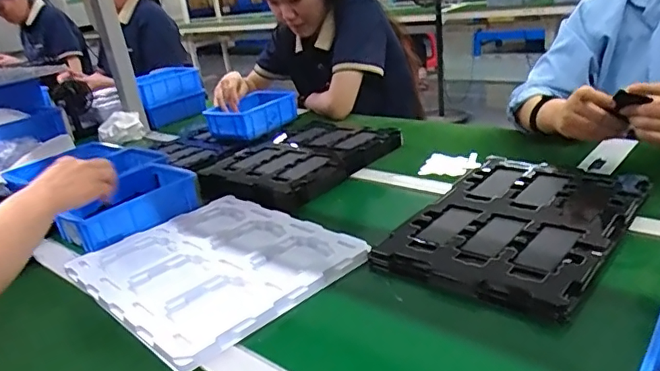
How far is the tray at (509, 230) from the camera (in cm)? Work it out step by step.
Edges: (369, 260), (649, 182)
True span: about 36.9 cm
Span in the image = sqrt((649 - 369)^2 + (260 - 182)^2) = 291 px
Focal length: about 520 px
Distance from the camera = focal length * true span / span in the image = 520 * 36.9 / 291 = 65.9 cm
